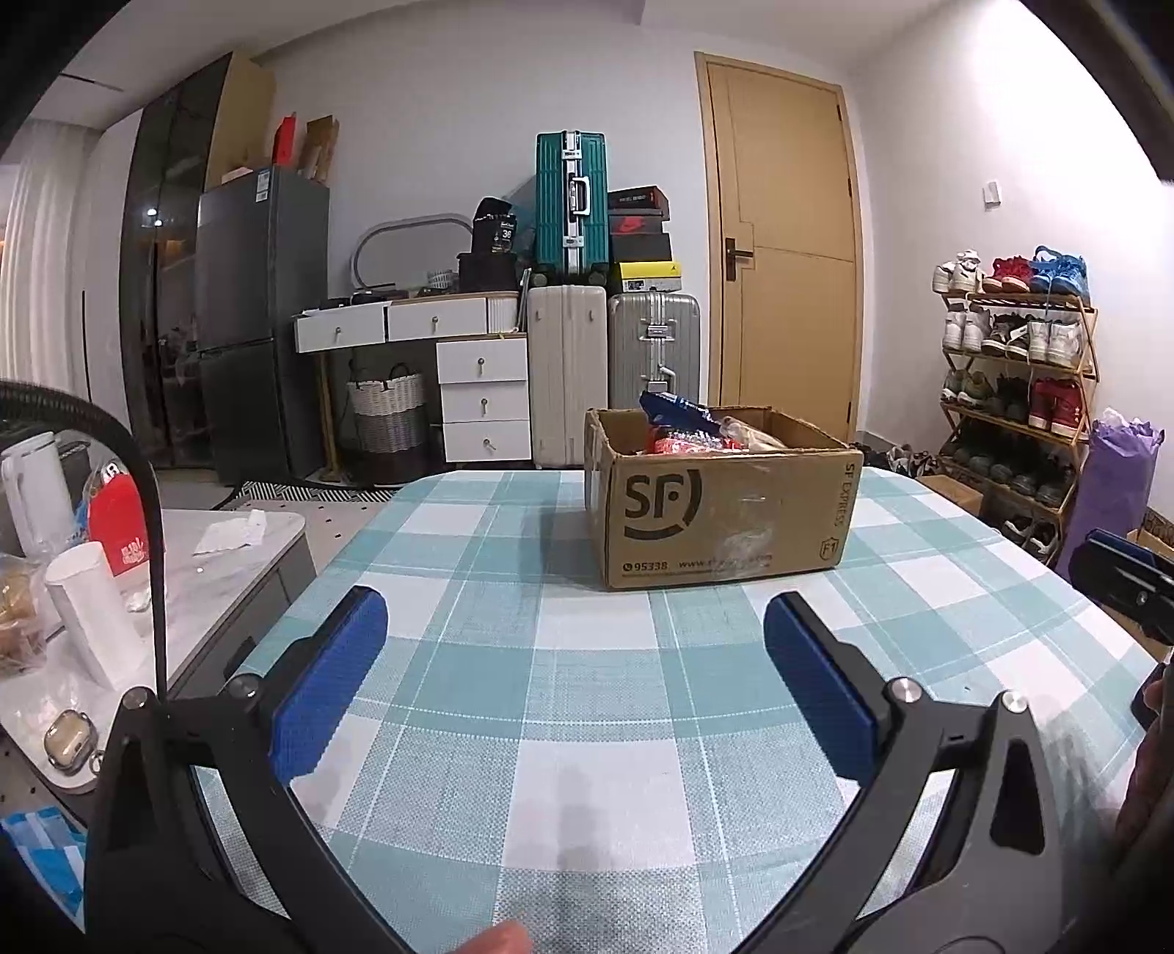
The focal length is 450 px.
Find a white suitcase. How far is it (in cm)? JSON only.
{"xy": [564, 316], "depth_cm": 188.3}
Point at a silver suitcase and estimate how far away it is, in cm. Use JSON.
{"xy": [654, 329], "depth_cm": 194.9}
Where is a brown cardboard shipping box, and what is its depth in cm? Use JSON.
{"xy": [690, 518], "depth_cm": 34.0}
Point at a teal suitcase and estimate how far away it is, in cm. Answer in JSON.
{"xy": [572, 160], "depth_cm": 179.9}
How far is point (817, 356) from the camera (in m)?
2.542
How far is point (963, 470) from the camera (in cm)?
162.4
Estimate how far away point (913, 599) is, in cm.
30.7
